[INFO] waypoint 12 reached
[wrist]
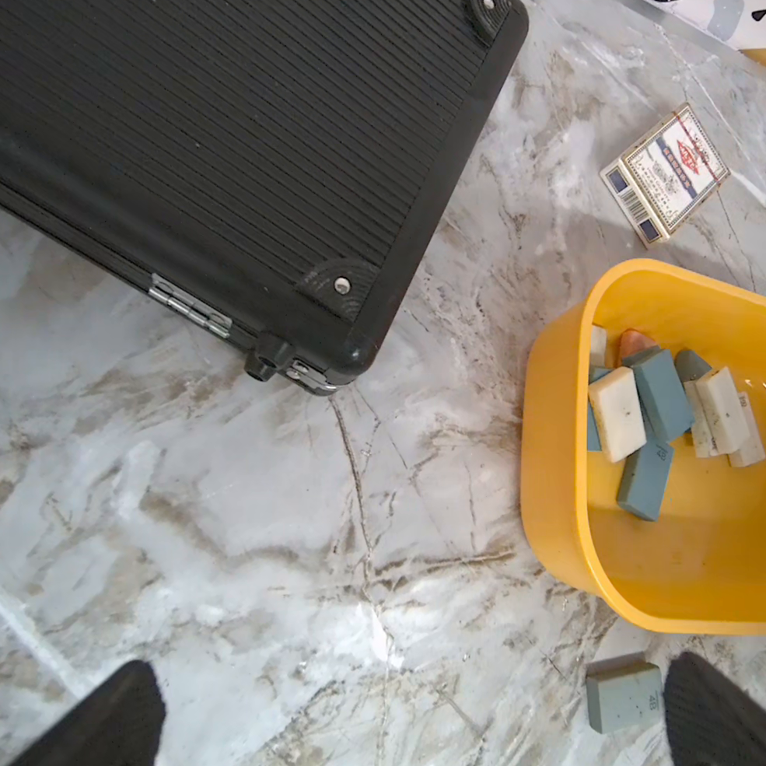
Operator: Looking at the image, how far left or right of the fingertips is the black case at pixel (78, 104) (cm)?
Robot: left 11.2
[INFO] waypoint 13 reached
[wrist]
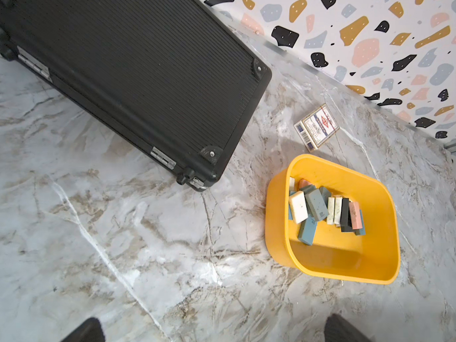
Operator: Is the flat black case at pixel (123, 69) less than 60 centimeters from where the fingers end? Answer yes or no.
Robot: yes
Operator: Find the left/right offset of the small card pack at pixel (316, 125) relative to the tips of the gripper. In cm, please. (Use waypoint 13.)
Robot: right 19.2
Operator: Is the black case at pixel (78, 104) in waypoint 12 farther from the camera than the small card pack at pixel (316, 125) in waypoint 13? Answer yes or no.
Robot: no
